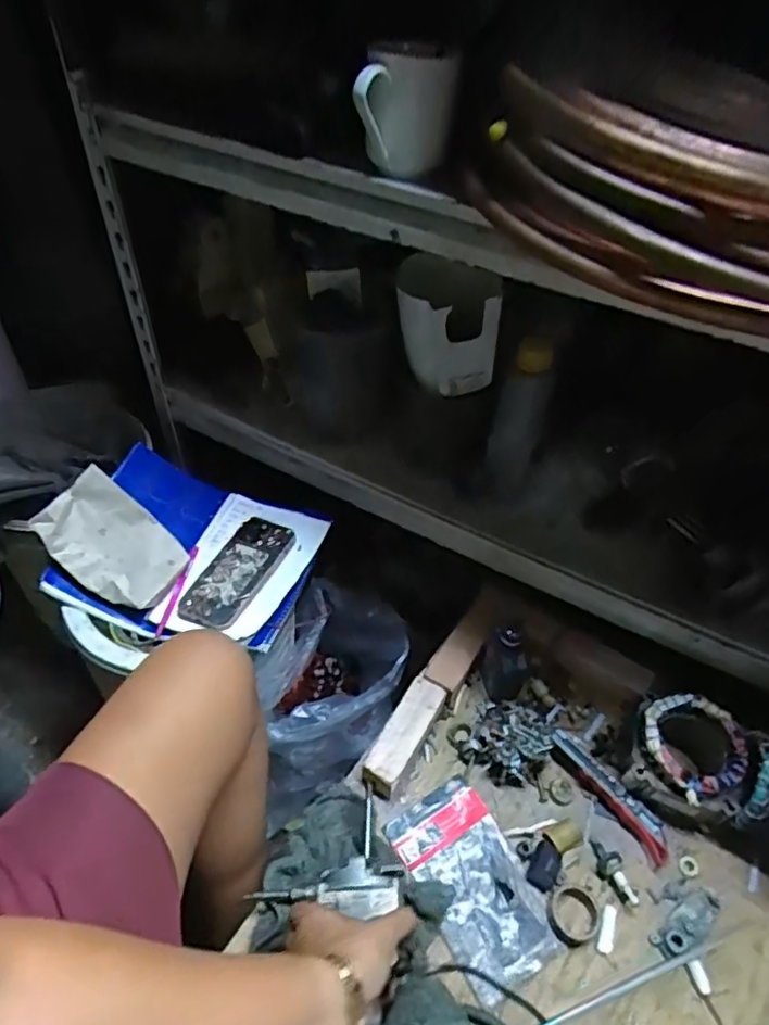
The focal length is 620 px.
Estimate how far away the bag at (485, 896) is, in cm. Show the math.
Edges: (421, 798), (529, 978)
Physical span ≈ 20.3 cm
Span in pixels = √((529 - 421)² + (978 - 798)²) = 210 px
Distance from the camera = focal length · physical span / span in pixels = 620 · 20.3 / 210 = 59.9 cm
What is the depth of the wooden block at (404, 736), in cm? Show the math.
Edges: (438, 685), (372, 789)
Physical span ≈ 13.4 cm
Span in pixels = √((438 - 372)² + (789 - 685)²) = 123 px
Distance from the camera = focal length · physical span / span in pixels = 620 · 13.4 / 123 = 67.5 cm
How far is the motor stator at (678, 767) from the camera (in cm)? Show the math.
Edges: (690, 693), (690, 820)
Physical span ≈ 13.2 cm
Span in pixels = 820 - 693 = 127 px
Distance from the camera = focal length · physical span / span in pixels = 620 · 13.2 / 127 = 64.4 cm
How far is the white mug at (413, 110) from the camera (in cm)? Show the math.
Edges: (406, 42), (406, 180)
Physical span ≈ 12.1 cm
Span in pixels = 180 - 42 = 138 px
Distance from the camera = focal length · physical span / span in pixels = 620 · 12.1 / 138 = 54.4 cm
